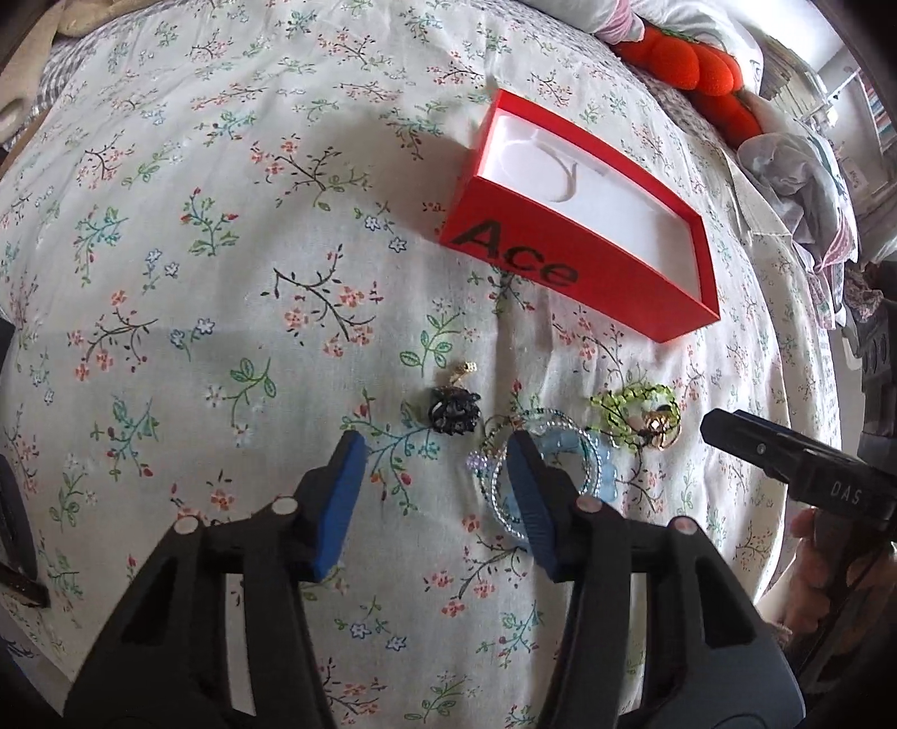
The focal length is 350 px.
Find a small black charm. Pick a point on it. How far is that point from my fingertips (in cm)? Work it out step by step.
Where the fingertips would meet: pixel (433, 443), depth: about 13.1 cm
Small black charm: pixel (453, 411), depth: about 14.9 cm
Ahead = object depth - fingertip depth = 14.9 - 13.1 = 1.8 cm
Right of the fingertips: about 0.9 cm
Down from the fingertips: about -1.0 cm
Distance = sqrt(ahead^2 + right^2 + down^2) = sqrt(1.8^2 + 0.9^2 + (-1.0)^2) = 2.2 cm
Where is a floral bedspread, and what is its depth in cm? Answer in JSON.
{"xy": [229, 284], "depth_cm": 13.9}
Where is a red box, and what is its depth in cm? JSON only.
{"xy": [496, 224], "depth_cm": 15.7}
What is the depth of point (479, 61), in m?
0.26
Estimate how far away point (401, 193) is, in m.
0.18
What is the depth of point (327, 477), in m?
0.09
